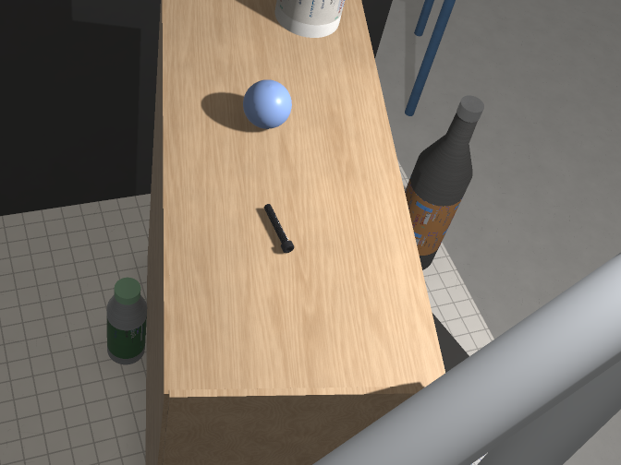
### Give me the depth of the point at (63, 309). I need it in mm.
1136 millimetres

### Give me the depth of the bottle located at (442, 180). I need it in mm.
1128 millimetres

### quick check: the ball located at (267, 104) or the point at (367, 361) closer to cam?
the point at (367, 361)

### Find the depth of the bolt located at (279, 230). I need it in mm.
661 millimetres

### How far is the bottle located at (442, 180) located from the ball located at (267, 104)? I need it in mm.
471 millimetres

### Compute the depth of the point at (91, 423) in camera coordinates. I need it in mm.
1046 millimetres

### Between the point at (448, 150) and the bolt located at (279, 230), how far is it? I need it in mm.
503 millimetres

